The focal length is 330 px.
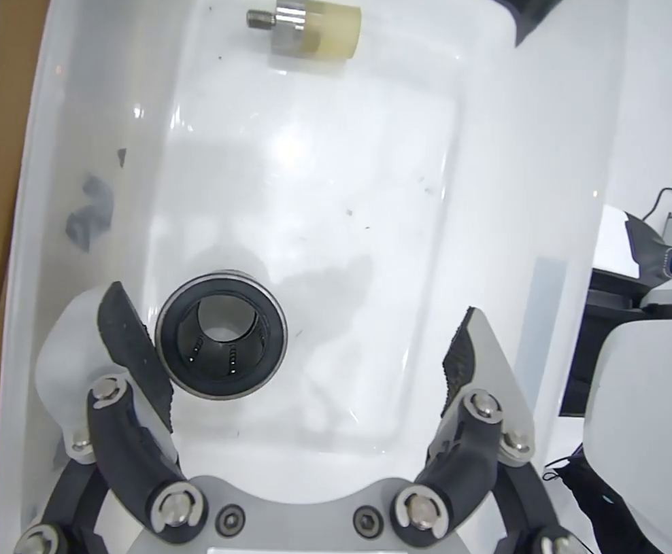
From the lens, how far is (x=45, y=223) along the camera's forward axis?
3.45 inches

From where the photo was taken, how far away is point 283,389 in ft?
0.659

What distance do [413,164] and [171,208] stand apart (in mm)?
152

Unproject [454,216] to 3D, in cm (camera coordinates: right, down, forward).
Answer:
(7.8, -4.0, 22.8)

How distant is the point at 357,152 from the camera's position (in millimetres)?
208

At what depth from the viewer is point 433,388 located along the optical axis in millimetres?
229

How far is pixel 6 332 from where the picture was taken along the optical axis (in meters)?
0.083

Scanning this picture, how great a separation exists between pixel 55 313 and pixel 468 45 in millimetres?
274

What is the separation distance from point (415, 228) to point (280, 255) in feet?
0.295

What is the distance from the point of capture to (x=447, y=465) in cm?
7.2

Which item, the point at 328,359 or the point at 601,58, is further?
the point at 328,359

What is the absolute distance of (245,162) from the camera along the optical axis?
7.44 inches

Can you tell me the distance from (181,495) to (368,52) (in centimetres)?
24.0

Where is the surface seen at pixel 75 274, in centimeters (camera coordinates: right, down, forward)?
(-9.6, -0.1, 10.9)

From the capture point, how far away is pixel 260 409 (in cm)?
19.7

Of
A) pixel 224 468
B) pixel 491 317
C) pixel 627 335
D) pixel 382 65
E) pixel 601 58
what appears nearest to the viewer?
pixel 601 58

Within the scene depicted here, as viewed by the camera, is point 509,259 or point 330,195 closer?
point 330,195

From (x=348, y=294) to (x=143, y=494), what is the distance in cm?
16.3

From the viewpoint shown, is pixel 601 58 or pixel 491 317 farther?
pixel 491 317

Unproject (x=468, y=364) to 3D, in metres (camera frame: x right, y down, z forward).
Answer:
(0.040, 0.027, 0.103)

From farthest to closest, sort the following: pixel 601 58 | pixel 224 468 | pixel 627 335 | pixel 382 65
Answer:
pixel 627 335, pixel 382 65, pixel 224 468, pixel 601 58

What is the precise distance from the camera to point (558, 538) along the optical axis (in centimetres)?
6.4

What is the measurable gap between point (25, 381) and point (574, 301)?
201 millimetres
